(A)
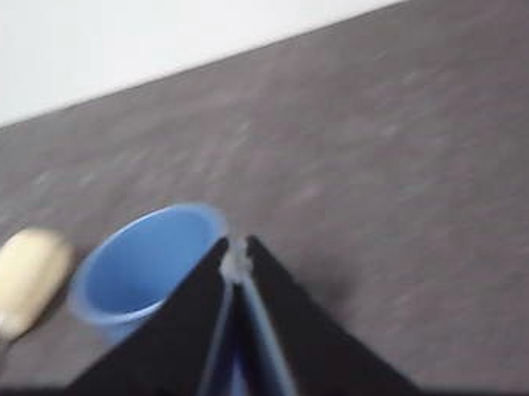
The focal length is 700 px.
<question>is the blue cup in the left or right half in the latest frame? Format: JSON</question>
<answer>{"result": "left"}</answer>
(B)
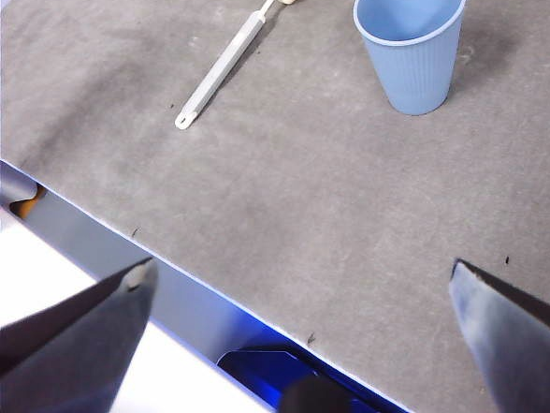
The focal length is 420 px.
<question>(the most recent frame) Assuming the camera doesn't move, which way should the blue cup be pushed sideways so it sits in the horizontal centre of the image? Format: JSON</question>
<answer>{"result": "left"}</answer>
